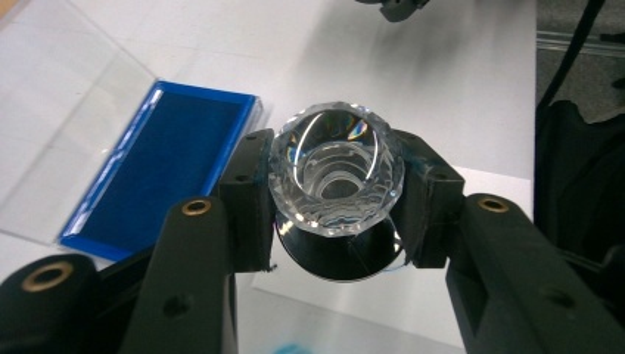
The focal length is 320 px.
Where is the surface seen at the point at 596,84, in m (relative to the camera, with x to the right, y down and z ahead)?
(0.943, -0.305, 1.049)

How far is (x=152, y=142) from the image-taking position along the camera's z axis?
0.219m

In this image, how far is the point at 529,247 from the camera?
0.208ft

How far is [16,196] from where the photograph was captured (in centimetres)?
22.9

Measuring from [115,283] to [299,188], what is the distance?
0.052m

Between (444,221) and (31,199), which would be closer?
(444,221)

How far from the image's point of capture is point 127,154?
217mm

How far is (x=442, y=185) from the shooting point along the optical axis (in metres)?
0.080

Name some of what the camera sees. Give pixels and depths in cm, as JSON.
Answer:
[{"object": "stamp", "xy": [336, 177], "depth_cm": 10.2}]

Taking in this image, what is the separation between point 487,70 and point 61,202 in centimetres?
32.3

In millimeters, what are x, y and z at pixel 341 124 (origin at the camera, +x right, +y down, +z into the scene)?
(10, -17, 105)

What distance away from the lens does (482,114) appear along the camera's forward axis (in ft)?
0.718

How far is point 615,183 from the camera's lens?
22.4cm

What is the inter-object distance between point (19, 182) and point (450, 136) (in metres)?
0.312

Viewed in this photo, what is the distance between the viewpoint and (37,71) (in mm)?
288

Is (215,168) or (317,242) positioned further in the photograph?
(215,168)

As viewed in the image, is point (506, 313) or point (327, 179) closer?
point (506, 313)

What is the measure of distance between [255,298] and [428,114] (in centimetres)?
16.6
